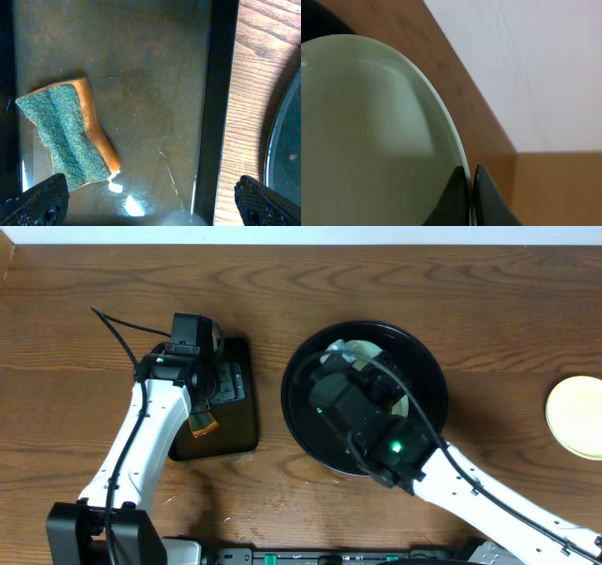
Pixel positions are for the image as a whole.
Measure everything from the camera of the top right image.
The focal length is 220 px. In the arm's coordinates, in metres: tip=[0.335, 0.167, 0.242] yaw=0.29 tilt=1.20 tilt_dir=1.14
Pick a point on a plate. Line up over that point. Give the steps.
Plate: pixel (349, 129)
Spot straight below the gripper: (346, 181)
Error right in the picture ≈ -0.005 m
Error up in the picture ≈ 0.031 m
Picture right, in the arm's axes = (cos(yaw), sin(yaw)) = (cos(0.29), sin(0.29)) = (0.958, 0.286)
Picture up, in the arm's axes = (-sin(yaw), cos(yaw)) = (-0.286, 0.958)
Move = error right × picture right + error up × picture up = -0.005 × (0.958, 0.286) + 0.031 × (-0.286, 0.958) = (-0.014, 0.028) m
Goal = tip + move = (0.335, 0.167) + (-0.014, 0.028) = (0.321, 0.195) m
Distance to move = √((-0.014)² + 0.028²) = 0.031 m
Lined up before moving (within 0.02 m)? 0.031 ≥ 0.02, so no
